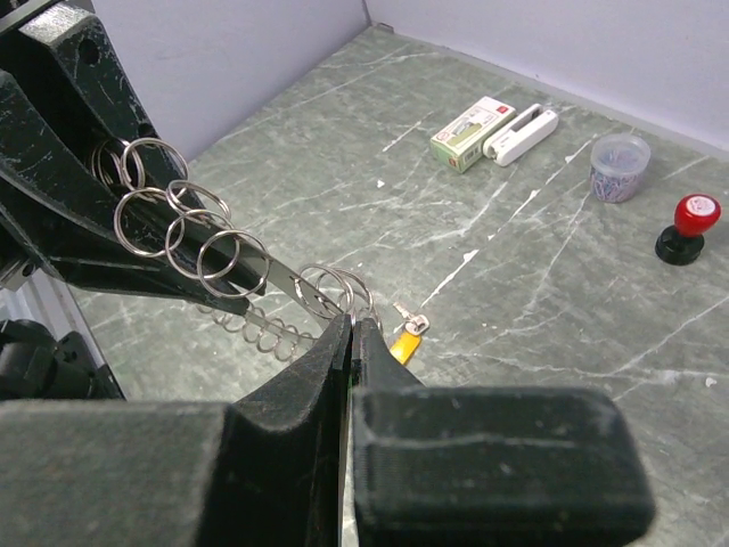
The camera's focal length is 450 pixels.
Question: Can you estimate how far point <709, 152> is from point <690, 235>? Measure in mm. Tell me briefly.
Answer: About 173 millimeters apart.

Question: Point <614, 58> and point <690, 235>: which of them is farther from the lens? Answer in a sentence.
Answer: Point <614, 58> is farther.

Question: Looking at this photo, what's the depth of point <498, 187>? Measure in mm. Tell me briefly.
Answer: 584 millimeters.

